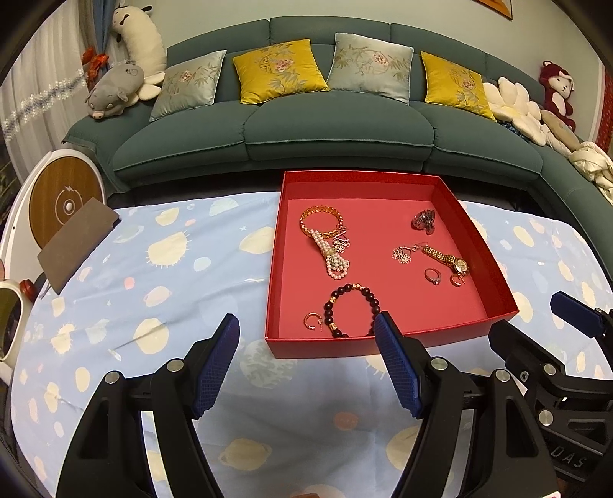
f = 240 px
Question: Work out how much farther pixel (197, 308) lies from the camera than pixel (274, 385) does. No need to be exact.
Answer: 2 inches

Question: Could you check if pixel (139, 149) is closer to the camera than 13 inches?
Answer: no

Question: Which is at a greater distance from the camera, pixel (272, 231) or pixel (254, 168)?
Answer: pixel (254, 168)

